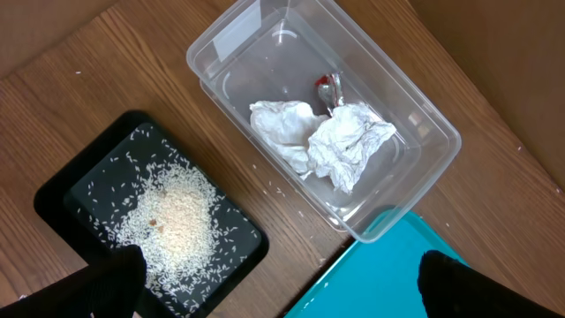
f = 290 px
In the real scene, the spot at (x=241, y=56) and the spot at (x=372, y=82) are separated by 0.20 metres, point to point.
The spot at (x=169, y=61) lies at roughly 0.43 metres from the camera.
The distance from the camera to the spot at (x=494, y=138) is 0.48 metres.
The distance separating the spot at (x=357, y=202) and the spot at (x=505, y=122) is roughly 0.29 metres.
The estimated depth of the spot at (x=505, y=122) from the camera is 0.48 metres.
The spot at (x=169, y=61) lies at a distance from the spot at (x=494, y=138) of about 0.54 metres.
